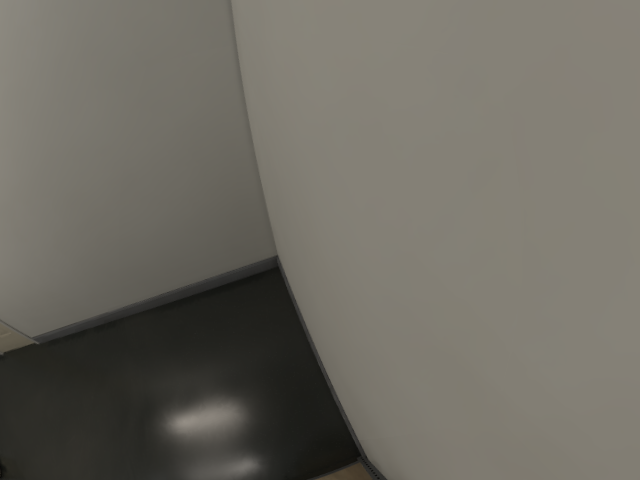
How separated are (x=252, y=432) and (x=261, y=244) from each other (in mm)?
1002

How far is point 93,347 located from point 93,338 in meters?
0.068

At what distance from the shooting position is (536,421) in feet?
0.228

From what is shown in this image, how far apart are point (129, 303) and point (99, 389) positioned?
647 millimetres

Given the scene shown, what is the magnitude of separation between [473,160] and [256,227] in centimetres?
122.6

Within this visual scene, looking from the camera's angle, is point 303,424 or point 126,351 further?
point 126,351

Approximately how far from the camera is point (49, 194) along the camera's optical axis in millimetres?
583

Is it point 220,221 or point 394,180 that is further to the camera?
point 220,221

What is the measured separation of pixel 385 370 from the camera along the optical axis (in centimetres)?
27.1

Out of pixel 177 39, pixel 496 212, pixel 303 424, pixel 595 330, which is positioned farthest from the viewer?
pixel 303 424

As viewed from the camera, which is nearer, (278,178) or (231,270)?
(278,178)

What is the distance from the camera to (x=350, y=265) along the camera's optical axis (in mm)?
278

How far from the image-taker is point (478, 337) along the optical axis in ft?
0.358

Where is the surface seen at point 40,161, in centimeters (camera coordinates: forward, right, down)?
(48.4, -99.2, -27.9)

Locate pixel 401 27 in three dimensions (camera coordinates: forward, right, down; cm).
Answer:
(8.6, 3.8, -9.9)

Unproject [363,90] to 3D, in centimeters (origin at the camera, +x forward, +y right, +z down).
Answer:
(13.9, 2.7, -9.2)

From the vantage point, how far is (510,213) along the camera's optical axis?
76 mm

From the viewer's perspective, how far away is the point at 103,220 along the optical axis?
0.808 meters

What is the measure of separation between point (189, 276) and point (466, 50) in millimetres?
1510

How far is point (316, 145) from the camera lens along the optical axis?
255mm

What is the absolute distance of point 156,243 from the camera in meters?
1.040

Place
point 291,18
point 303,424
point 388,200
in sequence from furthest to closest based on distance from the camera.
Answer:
point 303,424 → point 291,18 → point 388,200

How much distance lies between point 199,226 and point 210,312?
0.577 m
